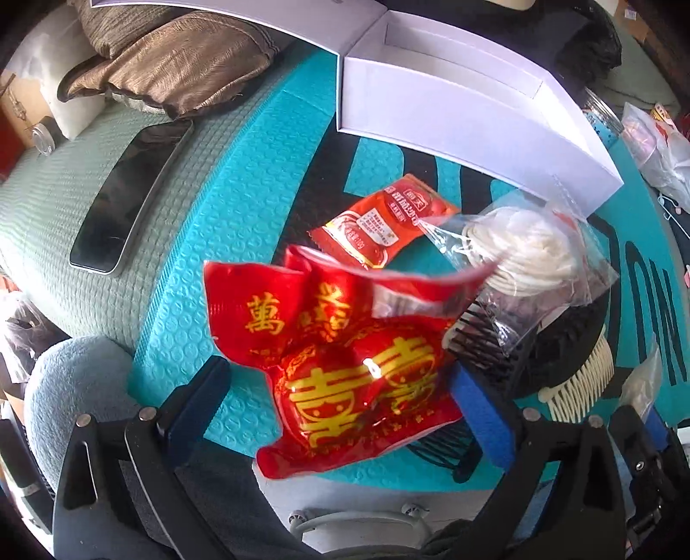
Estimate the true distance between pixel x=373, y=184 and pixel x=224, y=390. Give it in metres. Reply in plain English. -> Around 0.146 m, point to point.
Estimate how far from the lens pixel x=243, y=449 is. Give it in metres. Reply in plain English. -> I'd estimate 0.105 m.
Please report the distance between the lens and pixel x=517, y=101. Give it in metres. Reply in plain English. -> The depth is 0.235 m.
